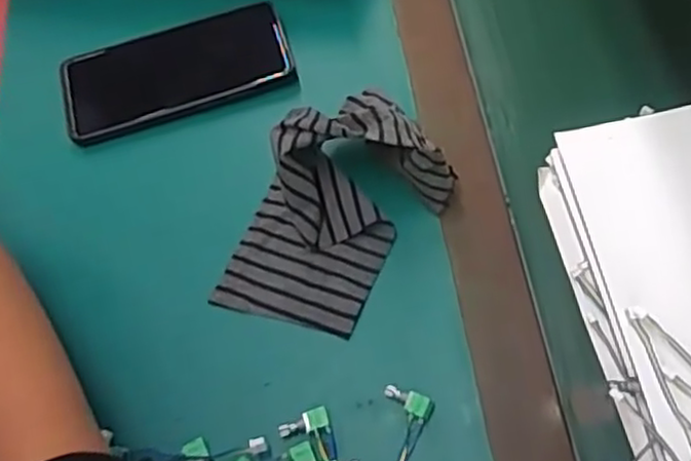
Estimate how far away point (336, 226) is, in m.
0.40
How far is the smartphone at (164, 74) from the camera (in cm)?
51.6
